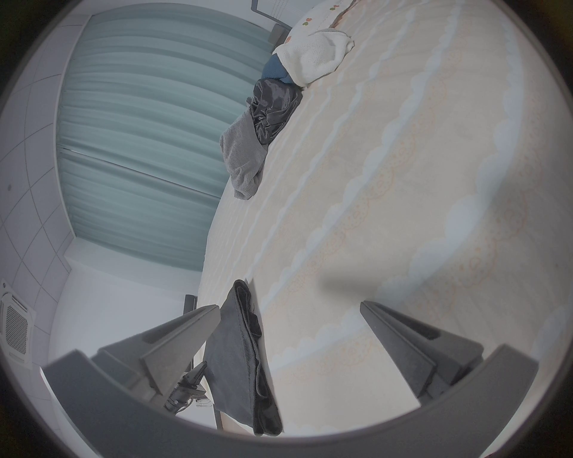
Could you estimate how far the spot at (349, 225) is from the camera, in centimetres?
About 11.2 centimetres from the camera.

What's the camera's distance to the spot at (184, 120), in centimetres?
About 103.1 centimetres.

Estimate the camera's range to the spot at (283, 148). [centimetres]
Its depth is about 27.3 centimetres.

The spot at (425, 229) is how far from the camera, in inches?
Depth: 2.5 inches.

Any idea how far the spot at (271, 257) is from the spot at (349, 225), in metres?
Around 0.125 metres, point to point.

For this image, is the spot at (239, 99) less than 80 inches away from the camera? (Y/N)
Y

